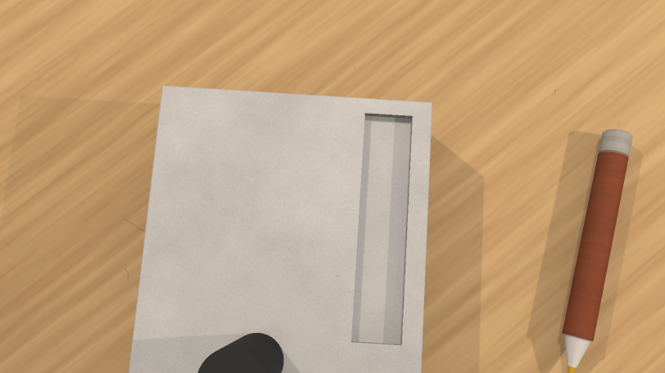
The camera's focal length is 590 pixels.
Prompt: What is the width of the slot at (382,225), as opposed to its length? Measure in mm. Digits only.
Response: 22

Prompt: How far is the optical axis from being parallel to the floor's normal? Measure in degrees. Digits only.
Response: 9

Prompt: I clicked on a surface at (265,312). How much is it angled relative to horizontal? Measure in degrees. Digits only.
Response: 0

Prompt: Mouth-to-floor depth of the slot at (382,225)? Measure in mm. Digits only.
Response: 4

